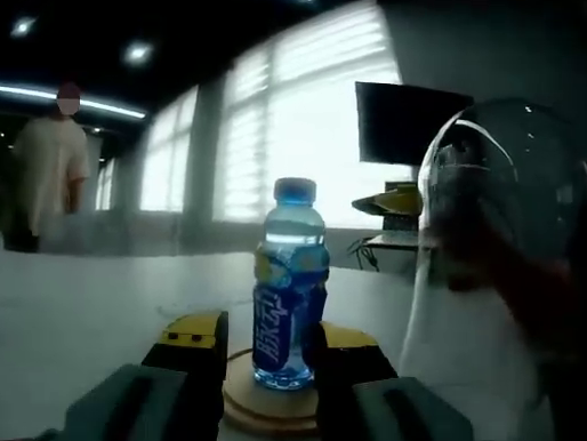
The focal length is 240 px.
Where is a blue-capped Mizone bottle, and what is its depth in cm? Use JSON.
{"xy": [290, 257], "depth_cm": 19.7}
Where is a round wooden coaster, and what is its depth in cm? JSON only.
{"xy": [258, 409], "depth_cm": 16.5}
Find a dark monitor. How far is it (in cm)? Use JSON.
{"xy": [400, 117], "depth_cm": 87.9}
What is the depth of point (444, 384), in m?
0.172
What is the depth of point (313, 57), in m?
1.724
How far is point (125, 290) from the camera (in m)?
0.471
